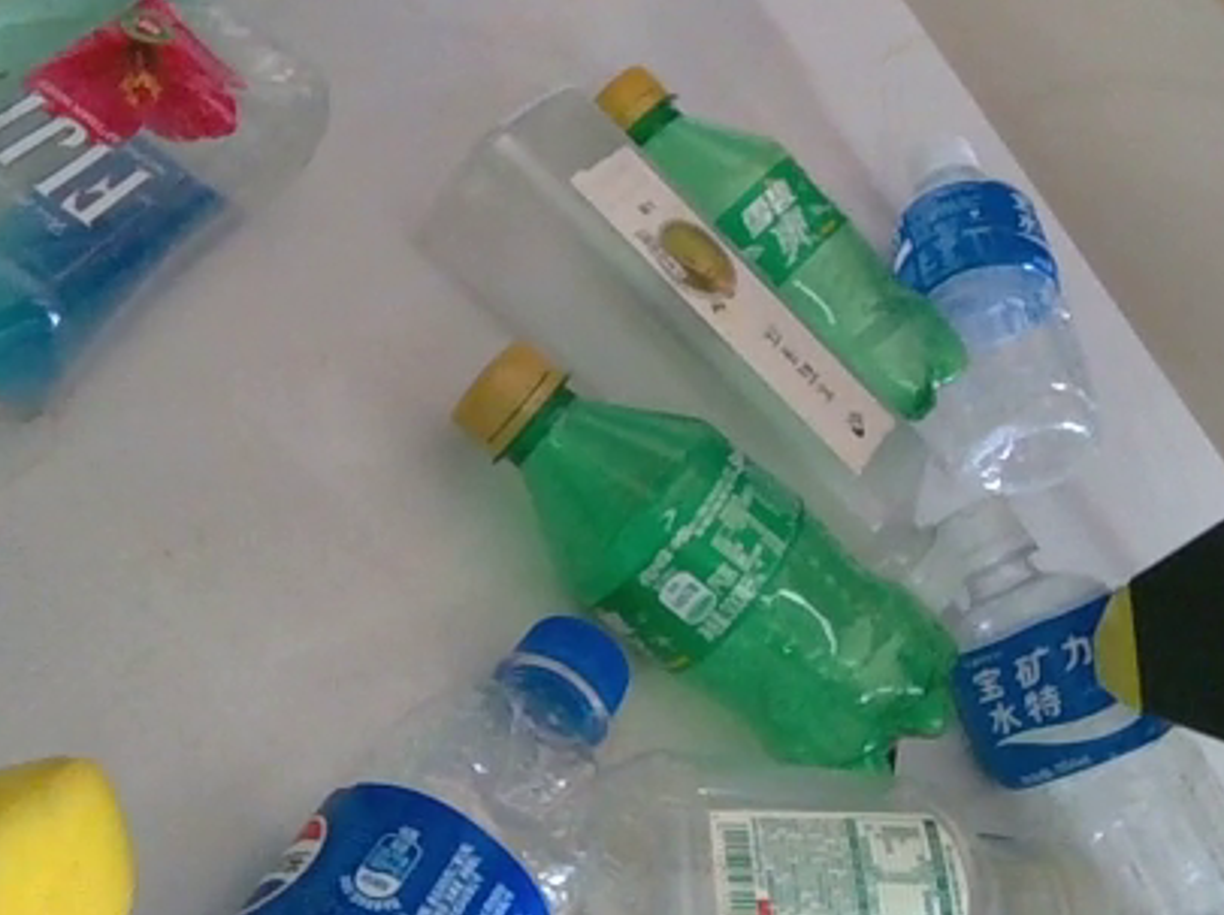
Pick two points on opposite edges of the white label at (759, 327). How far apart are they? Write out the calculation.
Physical size: about 12.2 cm
Endpoints: (596, 164), (878, 446)
Apparent size = sqrt((878 - 596)^2 + (446 - 164)^2) = 399 px
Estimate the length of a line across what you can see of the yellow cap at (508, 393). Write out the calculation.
Physical size: about 2.8 cm
Endpoints: (472, 434), (543, 355)
Apparent size = sqrt((543 - 472)^2 + (434 - 355)^2) = 106 px
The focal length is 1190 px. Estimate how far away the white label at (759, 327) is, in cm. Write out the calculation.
Distance from the camera = focal length * physical size / apparent size = 1190 * 12.2 / 399 = 36.4 cm
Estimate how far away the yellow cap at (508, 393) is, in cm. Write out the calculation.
Distance from the camera = focal length * physical size / apparent size = 1190 * 2.8 / 106 = 31.4 cm
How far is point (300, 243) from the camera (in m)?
0.36
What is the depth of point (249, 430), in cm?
31.5
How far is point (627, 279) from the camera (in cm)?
35.1
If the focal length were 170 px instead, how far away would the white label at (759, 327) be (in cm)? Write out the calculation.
Distance from the camera = focal length * physical size / apparent size = 170 * 12.2 / 399 = 5.2 cm
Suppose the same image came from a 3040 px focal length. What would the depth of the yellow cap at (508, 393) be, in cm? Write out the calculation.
Distance from the camera = focal length * physical size / apparent size = 3040 * 2.8 / 106 = 80.3 cm
